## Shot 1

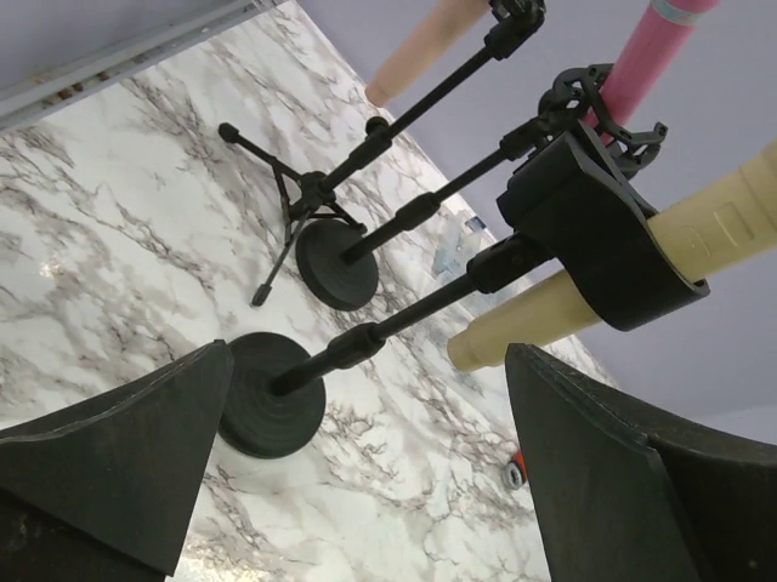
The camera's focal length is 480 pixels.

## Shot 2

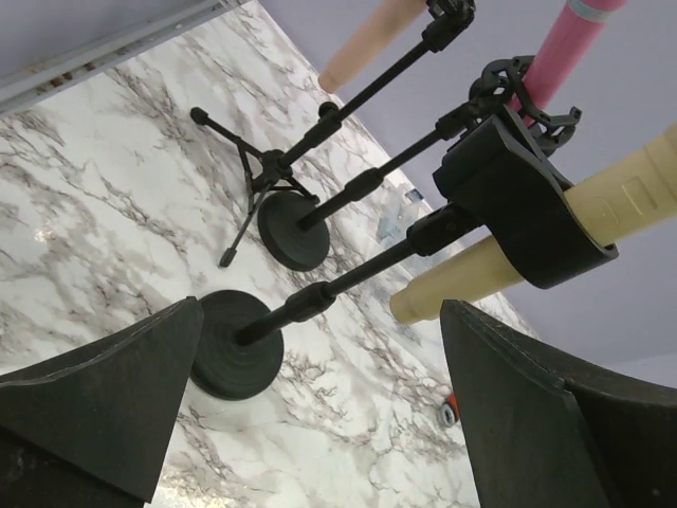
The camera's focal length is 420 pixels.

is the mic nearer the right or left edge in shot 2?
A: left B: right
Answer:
B
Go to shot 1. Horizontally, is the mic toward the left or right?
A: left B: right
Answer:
B
